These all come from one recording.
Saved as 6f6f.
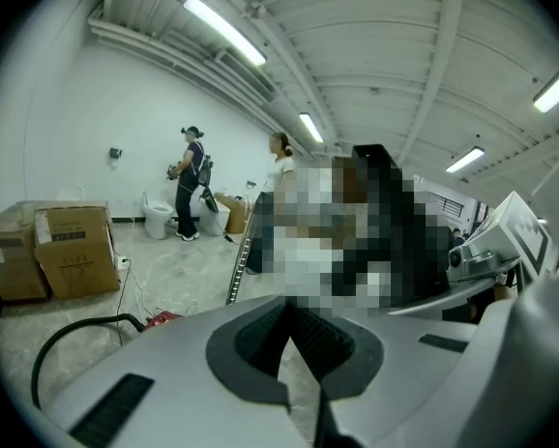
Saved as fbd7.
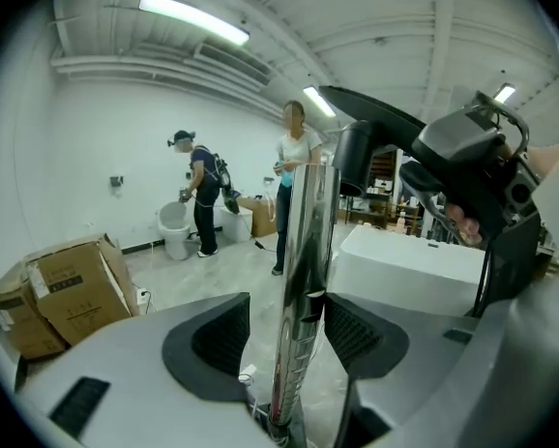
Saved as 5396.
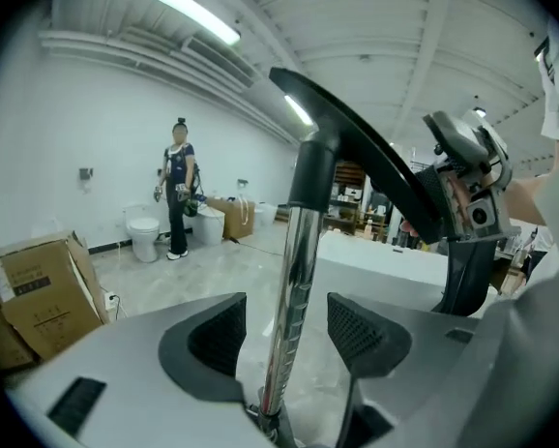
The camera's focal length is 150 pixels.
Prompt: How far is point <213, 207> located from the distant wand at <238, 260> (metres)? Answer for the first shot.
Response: 2.10

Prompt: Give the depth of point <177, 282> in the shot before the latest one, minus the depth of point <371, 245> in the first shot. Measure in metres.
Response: 1.10

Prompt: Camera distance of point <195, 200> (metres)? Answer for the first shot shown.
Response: 2.54

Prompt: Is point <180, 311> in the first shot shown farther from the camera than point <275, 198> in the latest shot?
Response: No

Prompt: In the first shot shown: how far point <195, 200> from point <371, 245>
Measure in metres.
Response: 2.97

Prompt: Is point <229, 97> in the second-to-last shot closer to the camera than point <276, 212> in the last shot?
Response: Yes

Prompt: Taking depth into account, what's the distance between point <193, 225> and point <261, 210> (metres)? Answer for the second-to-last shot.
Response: 1.15

